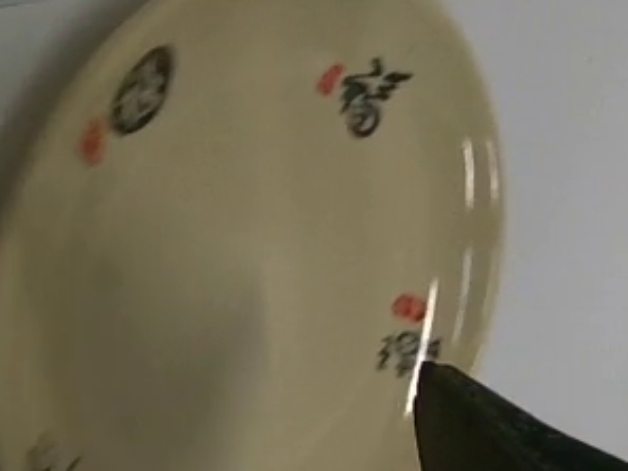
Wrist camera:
### Work out how far the point at (449, 277) is from the camera's viewpoint. Answer in a sentence.
The distance from the camera to the point at (449, 277) is 0.235 m.

### Report the depth value at the point at (3, 85). Answer in a sentence.
Relative to the camera, the point at (3, 85) sits at a depth of 0.138 m.

### At what distance from the camera does the point at (605, 389) appear? Answer in a sentence.
The camera is separated from the point at (605, 389) by 0.349 m.

### So how far is the point at (98, 210) from the point at (3, 85)? Answer in a sentence.
distance from the point at (98, 210) to the point at (3, 85) is roughly 0.027 m

### Estimate the real-world distance between the point at (113, 13) and the point at (449, 277). Answer in a sentence.
The distance of the point at (113, 13) from the point at (449, 277) is about 0.125 m.

